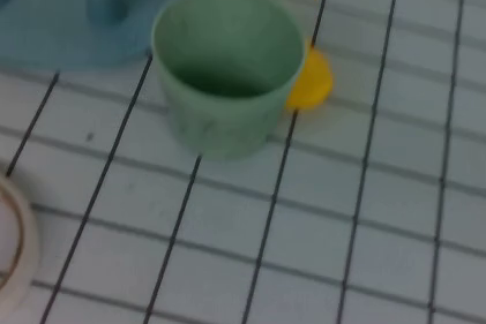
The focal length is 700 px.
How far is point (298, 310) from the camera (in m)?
0.35
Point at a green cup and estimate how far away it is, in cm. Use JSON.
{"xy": [227, 46], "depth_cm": 39.7}
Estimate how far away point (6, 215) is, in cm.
36.0
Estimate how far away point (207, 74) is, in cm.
40.5
